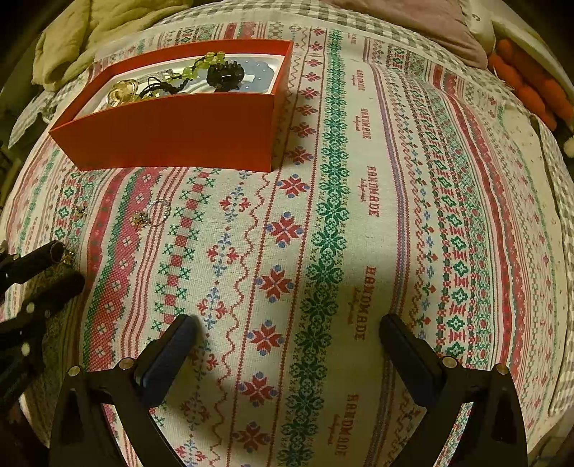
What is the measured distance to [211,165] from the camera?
0.414ft

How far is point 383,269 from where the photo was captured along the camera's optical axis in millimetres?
113

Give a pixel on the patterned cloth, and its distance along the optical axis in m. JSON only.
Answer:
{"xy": [358, 215], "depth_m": 0.121}

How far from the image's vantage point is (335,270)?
0.113 metres

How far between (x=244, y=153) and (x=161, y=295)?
91 millimetres

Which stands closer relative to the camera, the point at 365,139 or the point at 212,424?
the point at 212,424

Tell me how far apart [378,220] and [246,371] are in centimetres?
10.9

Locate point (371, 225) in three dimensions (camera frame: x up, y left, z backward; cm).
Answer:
(1.6, -4.8, -12.0)

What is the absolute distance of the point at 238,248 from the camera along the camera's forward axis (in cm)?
11.5

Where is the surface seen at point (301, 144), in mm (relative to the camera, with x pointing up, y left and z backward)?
(74, -9, -139)

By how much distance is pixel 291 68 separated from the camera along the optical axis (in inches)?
6.56

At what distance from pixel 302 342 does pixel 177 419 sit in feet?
0.263

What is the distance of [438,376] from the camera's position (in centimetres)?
5.6

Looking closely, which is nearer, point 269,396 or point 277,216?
point 269,396

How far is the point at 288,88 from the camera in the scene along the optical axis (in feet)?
0.530

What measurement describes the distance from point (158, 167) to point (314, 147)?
10.8 centimetres

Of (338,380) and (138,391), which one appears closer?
(138,391)

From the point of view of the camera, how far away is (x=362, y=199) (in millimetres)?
125
